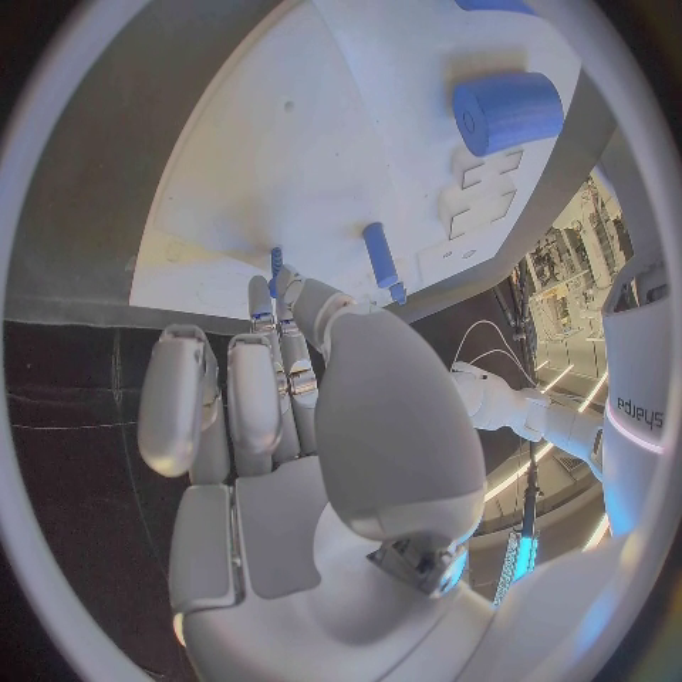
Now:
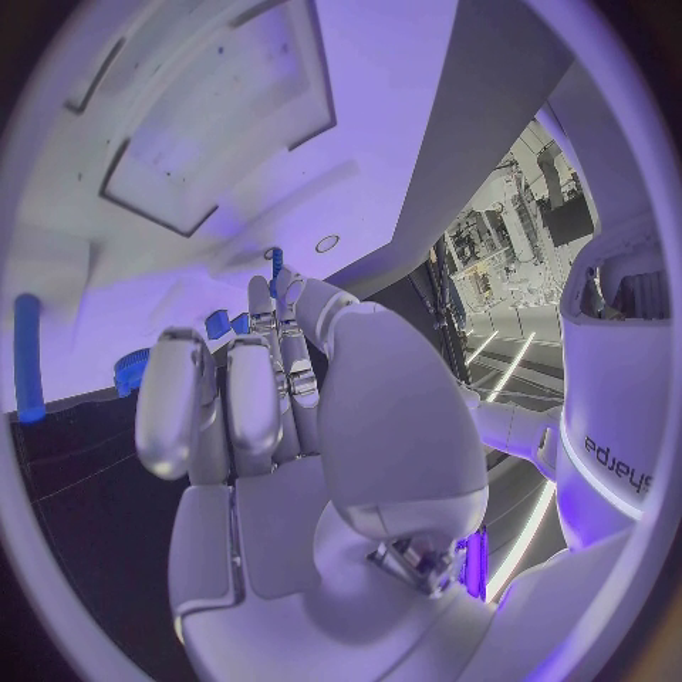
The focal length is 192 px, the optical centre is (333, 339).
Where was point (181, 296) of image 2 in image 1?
[397, 265]
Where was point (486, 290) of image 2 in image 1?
[564, 316]
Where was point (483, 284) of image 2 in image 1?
[561, 310]
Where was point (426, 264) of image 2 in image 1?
[509, 280]
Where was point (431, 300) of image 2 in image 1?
[512, 313]
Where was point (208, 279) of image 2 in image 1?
[415, 260]
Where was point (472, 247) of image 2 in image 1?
[551, 268]
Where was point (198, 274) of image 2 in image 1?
[414, 256]
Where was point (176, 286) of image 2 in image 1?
[402, 258]
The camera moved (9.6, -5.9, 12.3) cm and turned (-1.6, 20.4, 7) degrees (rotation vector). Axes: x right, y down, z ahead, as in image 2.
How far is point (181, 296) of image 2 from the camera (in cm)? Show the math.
Same point in image 1: (397, 265)
Lens distortion: too large to triangulate
Depth ≈ 11.0 cm
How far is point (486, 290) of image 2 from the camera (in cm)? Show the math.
Same point in image 1: (564, 316)
Lens distortion: too large to triangulate
Depth ≈ 281.0 cm
